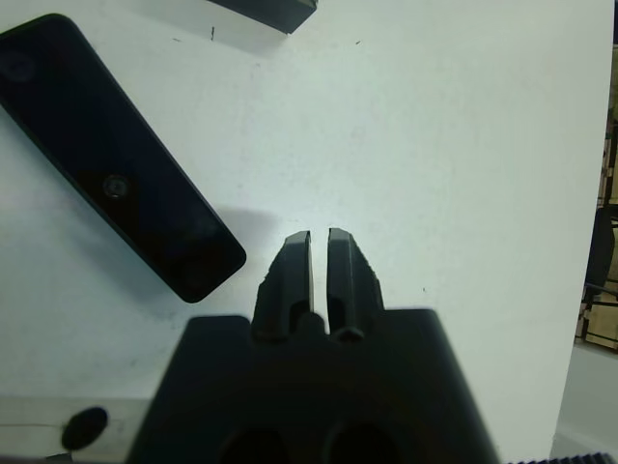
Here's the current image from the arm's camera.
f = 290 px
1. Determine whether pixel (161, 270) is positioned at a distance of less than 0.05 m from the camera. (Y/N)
N
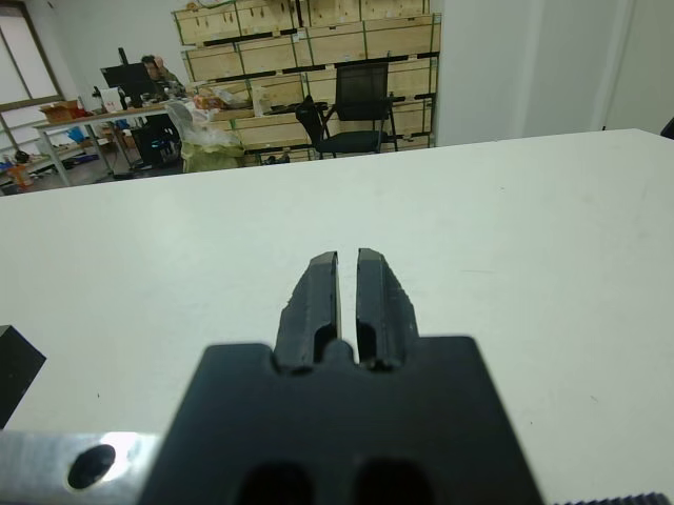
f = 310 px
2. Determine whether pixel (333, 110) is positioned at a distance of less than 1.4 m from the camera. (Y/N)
N
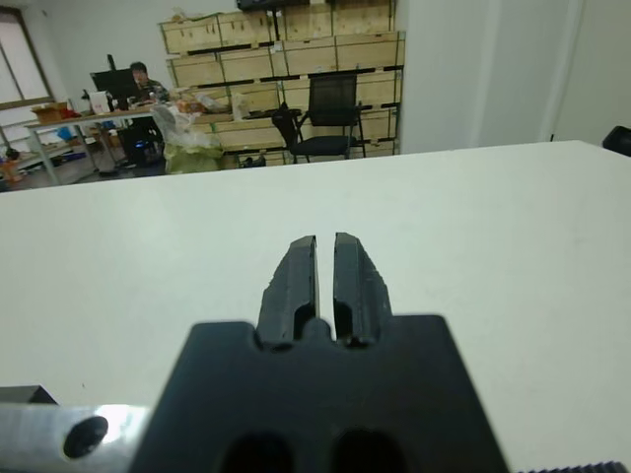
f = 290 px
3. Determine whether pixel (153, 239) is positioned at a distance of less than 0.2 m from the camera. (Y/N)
N
